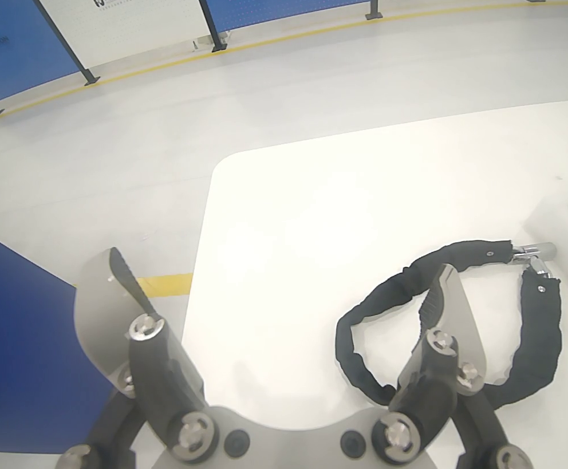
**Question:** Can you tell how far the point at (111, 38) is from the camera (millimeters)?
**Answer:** 2677 millimeters

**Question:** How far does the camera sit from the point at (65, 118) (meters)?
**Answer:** 2.538 meters

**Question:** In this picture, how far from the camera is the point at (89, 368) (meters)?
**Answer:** 0.794 meters

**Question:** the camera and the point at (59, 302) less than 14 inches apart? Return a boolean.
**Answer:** false

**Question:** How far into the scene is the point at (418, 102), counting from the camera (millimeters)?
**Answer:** 1663 millimeters

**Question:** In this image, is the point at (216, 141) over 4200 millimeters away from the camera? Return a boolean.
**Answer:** false

